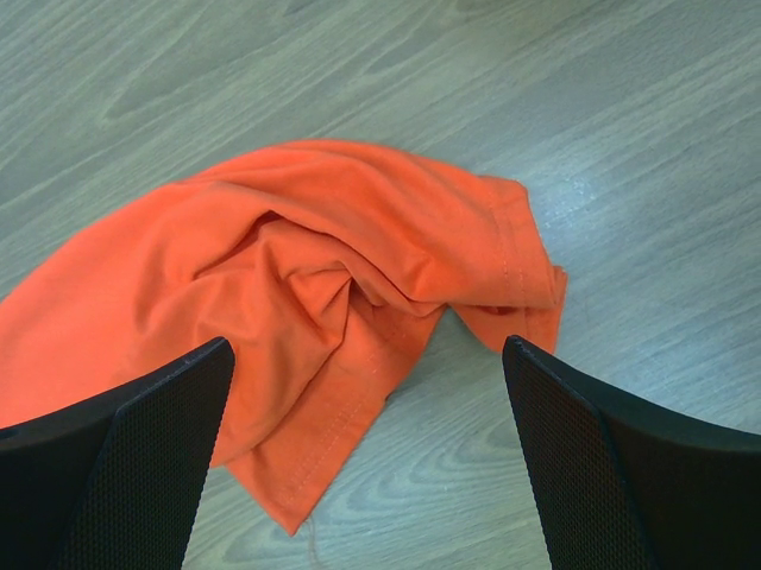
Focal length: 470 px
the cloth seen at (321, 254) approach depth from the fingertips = 8 centimetres.
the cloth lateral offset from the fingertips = 2 centimetres to the left.
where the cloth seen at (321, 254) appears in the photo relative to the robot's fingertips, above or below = Above.
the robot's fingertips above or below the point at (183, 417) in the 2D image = Above.
